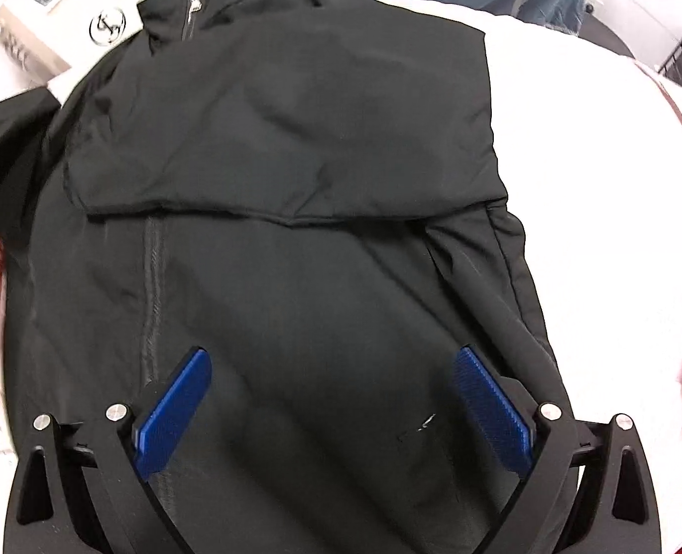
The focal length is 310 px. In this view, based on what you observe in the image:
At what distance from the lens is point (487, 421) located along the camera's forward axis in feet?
0.292

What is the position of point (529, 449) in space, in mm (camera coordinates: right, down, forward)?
(52, 48, 62)

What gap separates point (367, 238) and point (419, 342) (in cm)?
6.8

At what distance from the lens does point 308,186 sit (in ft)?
0.571

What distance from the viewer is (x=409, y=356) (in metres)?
0.165

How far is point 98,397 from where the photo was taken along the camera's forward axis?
0.168 m

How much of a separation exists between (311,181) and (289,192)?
1.5 cm

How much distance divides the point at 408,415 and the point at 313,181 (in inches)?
5.82

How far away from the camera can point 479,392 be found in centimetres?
9.6

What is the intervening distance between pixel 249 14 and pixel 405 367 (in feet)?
1.034

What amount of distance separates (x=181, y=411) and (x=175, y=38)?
0.333m

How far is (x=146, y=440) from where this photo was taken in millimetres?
60

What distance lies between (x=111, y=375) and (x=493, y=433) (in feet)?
0.802

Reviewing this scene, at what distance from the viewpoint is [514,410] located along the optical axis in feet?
0.244

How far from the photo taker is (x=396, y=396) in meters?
0.161

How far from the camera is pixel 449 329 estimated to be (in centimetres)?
16.7

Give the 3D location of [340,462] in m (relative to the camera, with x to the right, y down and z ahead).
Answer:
(0.001, 0.109, 0.156)

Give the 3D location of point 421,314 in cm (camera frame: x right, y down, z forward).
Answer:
(4.6, 2.2, 17.0)
